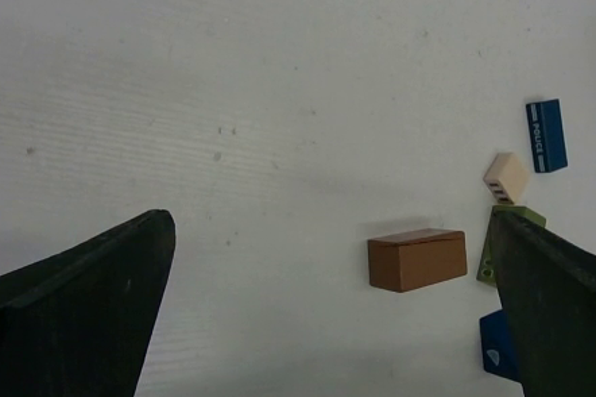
Would the left-right distance between the dark blue block located at column 548, row 135 and the reddish brown block located at column 417, row 261 start shrinking if the dark blue block located at column 548, row 135 rolled toward the left of the picture? yes
Say the dark blue block located at column 548, row 135 is blown rightward. Does it drift toward the edge or the middle of the image? the edge
If the camera turned toward the reddish brown block located at column 417, row 261 and badly overshot, from which edge of the view would the reddish brown block located at column 417, row 261 leave, right or left? left
